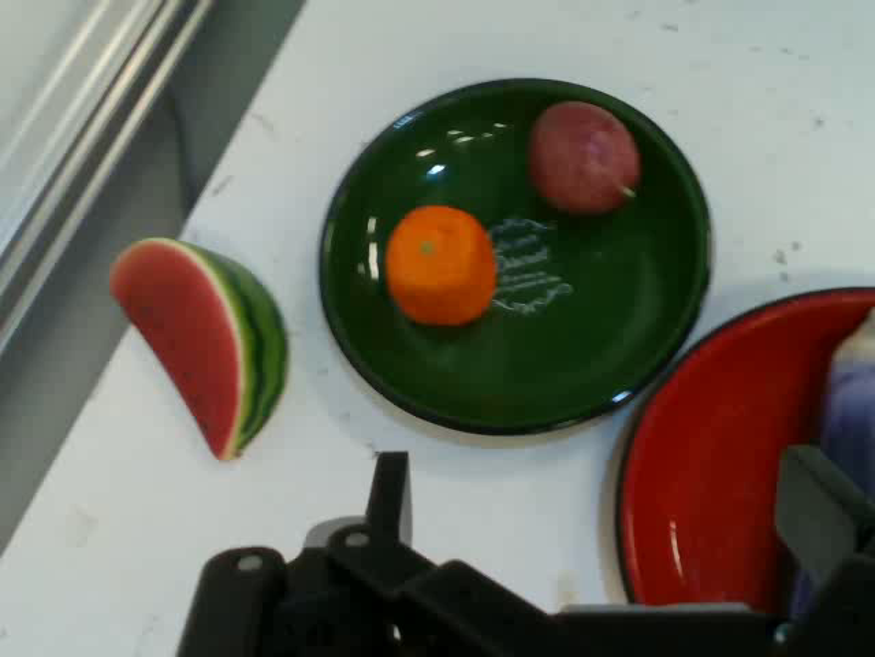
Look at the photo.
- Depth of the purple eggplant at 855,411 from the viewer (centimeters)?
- 39.5 cm
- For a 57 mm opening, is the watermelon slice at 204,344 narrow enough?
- No
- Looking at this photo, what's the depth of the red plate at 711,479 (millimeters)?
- 427 mm
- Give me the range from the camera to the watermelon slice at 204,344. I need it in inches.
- 18.5 in
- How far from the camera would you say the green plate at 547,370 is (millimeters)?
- 467 mm
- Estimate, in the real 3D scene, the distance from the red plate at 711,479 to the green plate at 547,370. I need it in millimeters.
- 103 mm
